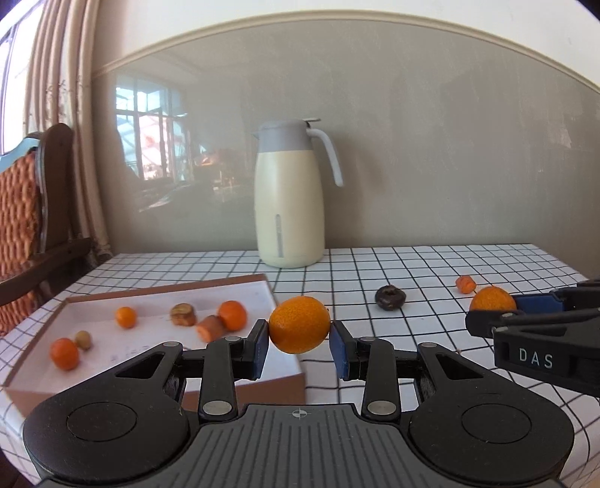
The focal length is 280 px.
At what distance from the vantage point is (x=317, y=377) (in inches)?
10.51

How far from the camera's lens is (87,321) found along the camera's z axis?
343mm

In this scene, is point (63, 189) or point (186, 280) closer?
point (186, 280)

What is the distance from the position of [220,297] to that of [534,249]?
749mm

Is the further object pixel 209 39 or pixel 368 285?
pixel 209 39

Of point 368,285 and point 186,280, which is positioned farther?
point 186,280

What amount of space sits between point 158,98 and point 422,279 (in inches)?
28.74

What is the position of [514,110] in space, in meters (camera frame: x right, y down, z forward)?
(0.556, -0.386, 0.490)

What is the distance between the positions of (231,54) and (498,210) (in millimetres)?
766

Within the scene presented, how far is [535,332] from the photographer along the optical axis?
8.7 centimetres

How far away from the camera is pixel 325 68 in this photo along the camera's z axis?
517 mm

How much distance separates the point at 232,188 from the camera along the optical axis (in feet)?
2.07

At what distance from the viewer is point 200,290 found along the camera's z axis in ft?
1.24

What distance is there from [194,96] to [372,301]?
59.9 cm

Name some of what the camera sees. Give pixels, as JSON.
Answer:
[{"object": "bright window", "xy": [138, 124]}]

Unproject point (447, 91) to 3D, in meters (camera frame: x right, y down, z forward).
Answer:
(0.344, -0.394, 0.504)

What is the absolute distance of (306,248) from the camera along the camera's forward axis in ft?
1.71

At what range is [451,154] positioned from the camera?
0.56 metres
